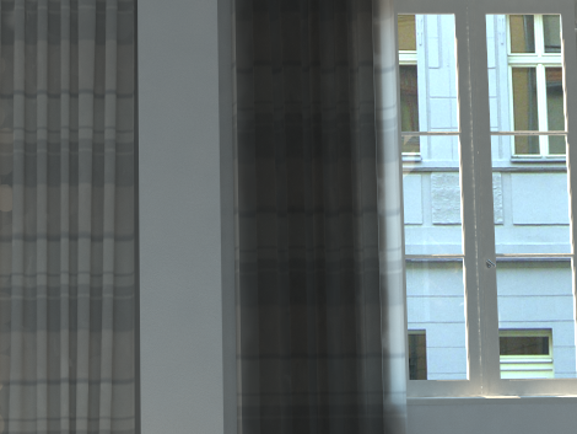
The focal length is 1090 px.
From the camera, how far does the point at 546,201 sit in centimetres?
545

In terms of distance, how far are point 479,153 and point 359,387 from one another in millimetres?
1314

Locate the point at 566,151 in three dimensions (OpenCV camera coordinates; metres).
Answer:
(1.36, -0.31, 5.51)

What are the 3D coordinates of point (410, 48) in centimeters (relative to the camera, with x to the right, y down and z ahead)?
(60, -82, 551)

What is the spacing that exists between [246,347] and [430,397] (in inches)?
35.2

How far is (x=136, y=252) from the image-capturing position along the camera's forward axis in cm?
507

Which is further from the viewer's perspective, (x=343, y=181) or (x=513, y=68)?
(x=513, y=68)

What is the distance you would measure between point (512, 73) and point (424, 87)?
0.45 meters

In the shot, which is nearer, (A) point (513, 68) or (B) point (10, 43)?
(B) point (10, 43)

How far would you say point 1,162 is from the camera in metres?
5.04

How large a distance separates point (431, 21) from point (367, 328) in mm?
1605

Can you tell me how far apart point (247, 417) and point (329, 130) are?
1.41 meters

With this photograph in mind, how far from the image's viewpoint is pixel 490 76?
5.54 m

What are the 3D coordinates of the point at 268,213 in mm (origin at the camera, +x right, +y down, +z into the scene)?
(-95, -15, 5038)

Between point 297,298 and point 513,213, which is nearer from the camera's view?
point 297,298

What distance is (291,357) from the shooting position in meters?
4.93

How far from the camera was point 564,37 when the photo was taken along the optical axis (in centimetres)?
561

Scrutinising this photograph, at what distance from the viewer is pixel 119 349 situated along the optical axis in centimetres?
493

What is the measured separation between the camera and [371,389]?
4951 mm

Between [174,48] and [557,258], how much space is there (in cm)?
210

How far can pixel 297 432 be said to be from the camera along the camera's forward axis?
487 centimetres
